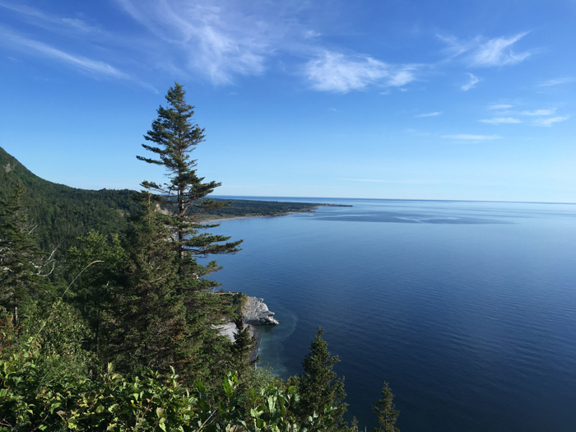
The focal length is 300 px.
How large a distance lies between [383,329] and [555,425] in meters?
22.5

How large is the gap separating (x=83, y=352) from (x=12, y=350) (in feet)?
25.0

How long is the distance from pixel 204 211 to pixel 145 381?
67.1 ft

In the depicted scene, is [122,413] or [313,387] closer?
[122,413]

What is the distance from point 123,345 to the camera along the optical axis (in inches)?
602

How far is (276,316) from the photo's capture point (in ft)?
190

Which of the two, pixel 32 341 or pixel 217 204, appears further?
pixel 217 204

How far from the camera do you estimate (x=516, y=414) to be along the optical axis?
1294 inches

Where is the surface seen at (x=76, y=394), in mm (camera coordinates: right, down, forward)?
(-2537, 2146, 3547)

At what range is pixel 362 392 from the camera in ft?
119

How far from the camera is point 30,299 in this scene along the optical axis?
100 feet

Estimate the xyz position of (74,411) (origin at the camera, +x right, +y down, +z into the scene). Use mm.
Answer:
(-2281, 2092, 3152)

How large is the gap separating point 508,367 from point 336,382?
27.6 metres

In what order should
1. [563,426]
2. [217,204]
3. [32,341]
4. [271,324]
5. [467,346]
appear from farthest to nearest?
1. [271,324]
2. [467,346]
3. [563,426]
4. [217,204]
5. [32,341]

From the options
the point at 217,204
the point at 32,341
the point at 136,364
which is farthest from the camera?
the point at 217,204

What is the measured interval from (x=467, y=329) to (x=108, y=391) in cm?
5817

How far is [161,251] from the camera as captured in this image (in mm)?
16844

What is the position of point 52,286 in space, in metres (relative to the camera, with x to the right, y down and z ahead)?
(-23.83, 7.15, 29.83)

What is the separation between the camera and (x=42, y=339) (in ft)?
25.9

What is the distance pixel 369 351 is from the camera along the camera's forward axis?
4394 cm

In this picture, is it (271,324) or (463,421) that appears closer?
(463,421)

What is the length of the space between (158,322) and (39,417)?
42.7 ft

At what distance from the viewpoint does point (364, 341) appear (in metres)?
46.7
